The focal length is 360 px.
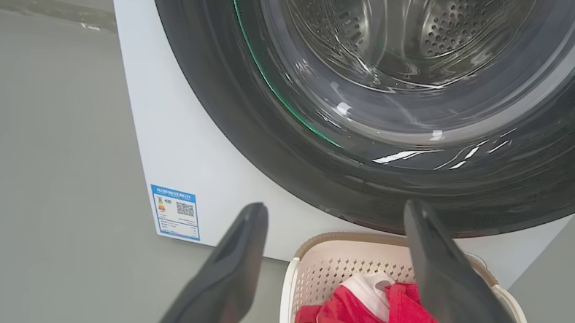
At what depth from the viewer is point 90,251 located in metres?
0.636

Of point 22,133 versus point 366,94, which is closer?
point 366,94

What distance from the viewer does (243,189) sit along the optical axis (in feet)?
1.752

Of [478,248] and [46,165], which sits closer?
[478,248]

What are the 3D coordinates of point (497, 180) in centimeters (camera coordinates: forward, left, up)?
(37.8, -23.7, -2.2)

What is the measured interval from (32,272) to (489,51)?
0.722m

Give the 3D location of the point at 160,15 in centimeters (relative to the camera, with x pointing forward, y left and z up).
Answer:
(36.5, 12.5, 14.5)

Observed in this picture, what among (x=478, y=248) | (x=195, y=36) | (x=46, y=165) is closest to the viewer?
(x=195, y=36)

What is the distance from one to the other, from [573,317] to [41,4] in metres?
1.582

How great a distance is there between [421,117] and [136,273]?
1.661 ft

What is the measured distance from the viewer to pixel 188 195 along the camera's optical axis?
57.0cm

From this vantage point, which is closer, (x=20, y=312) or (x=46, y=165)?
(x=20, y=312)

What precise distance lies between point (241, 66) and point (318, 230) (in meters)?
0.279

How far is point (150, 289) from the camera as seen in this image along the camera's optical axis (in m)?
0.590

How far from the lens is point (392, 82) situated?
41.7cm

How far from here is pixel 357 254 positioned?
52.9cm

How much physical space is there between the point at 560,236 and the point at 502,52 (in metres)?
0.617

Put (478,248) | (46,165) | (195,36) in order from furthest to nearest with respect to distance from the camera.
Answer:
(46,165) → (478,248) → (195,36)

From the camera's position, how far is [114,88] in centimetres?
99.0

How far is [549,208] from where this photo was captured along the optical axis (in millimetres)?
357

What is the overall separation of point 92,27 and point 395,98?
1149 mm

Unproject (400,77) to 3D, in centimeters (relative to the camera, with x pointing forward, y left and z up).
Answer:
(41.3, -13.5, 10.1)

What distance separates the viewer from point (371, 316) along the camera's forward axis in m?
0.484
